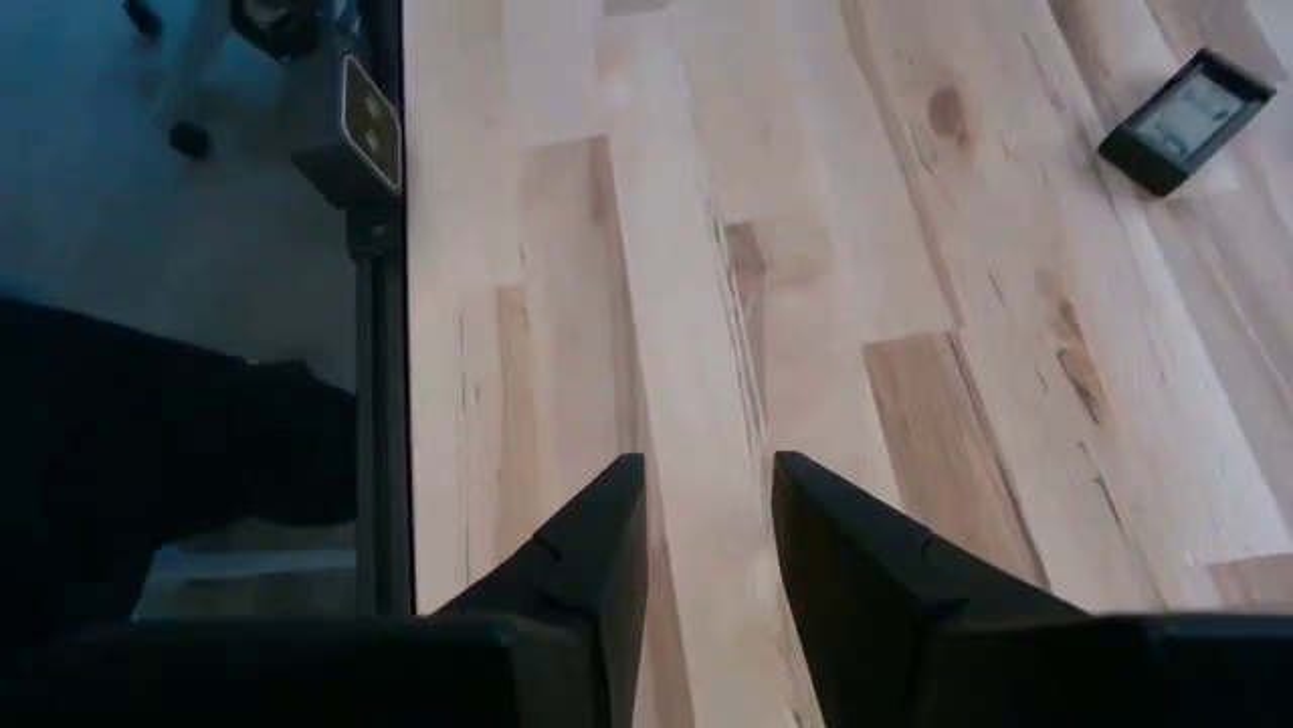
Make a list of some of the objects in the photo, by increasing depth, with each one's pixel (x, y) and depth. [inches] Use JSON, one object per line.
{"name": "black control box", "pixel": [358, 164], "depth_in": 10.1}
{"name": "black digital timer", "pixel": [1201, 108], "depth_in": 10.9}
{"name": "office chair base", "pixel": [186, 138], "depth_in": 51.9}

